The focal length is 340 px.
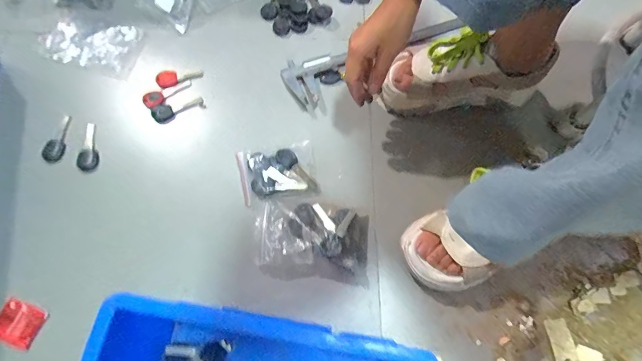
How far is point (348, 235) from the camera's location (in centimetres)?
44.0

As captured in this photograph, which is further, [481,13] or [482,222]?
[481,13]

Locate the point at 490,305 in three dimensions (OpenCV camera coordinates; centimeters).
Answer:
(22.0, 16.3, 44.2)

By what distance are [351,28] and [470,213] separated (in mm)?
442

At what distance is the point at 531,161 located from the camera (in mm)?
509

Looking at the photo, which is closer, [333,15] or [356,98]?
[356,98]

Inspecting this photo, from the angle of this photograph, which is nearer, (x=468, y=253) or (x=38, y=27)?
(x=468, y=253)

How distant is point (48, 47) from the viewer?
1.768 ft

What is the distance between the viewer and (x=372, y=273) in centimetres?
44.7

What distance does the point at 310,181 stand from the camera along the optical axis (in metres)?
0.479

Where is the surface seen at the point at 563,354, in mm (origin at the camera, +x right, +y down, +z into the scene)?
(300, 215, 422)

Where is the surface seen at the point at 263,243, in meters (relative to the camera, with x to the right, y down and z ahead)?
(-0.075, 0.082, 0.446)

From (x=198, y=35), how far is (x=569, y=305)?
26.17 inches

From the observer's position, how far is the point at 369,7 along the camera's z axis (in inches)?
23.74

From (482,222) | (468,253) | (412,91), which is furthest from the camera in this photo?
(412,91)

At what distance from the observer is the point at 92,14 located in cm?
56.1

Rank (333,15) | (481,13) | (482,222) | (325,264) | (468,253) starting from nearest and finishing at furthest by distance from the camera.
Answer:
(482,222), (481,13), (468,253), (325,264), (333,15)

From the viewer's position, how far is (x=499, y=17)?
0.992 ft

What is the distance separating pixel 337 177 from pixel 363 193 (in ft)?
0.145

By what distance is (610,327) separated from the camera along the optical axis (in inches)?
17.12

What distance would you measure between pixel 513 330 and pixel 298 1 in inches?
23.55

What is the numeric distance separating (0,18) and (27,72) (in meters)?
0.134

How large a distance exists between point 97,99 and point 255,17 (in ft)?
1.016
